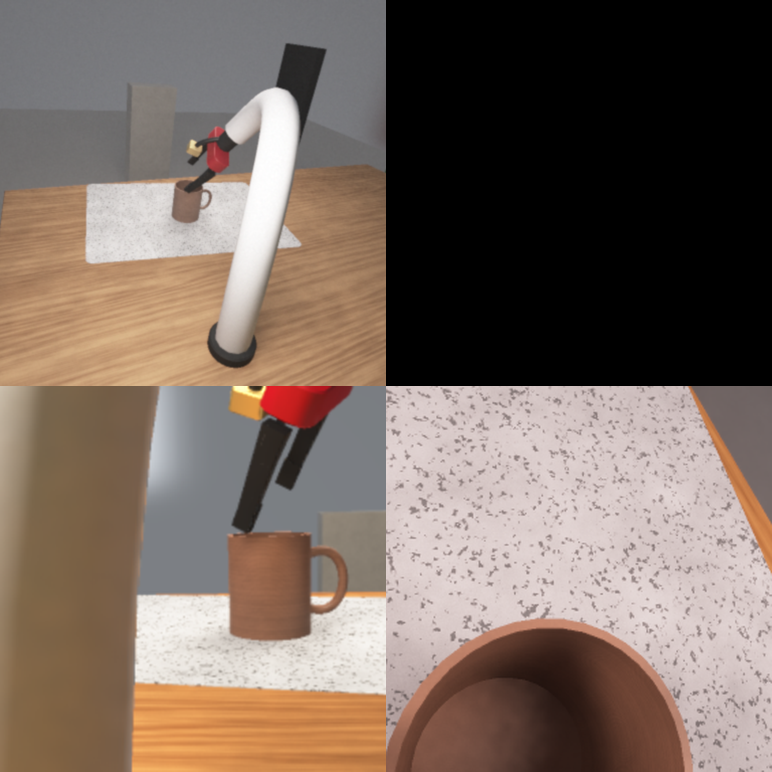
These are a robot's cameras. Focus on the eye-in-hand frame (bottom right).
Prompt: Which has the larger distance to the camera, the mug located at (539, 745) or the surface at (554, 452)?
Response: The surface at (554, 452) is more distant.

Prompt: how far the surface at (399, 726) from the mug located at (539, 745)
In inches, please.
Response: approx 4.5 in

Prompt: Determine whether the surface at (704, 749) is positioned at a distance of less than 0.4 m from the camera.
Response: yes

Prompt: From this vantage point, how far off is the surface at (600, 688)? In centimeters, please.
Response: Close to 16.4 cm.

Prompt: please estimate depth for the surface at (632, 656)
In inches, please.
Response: The depth is 5.1 in.

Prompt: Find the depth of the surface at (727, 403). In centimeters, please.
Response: Looks like 175.9 cm.

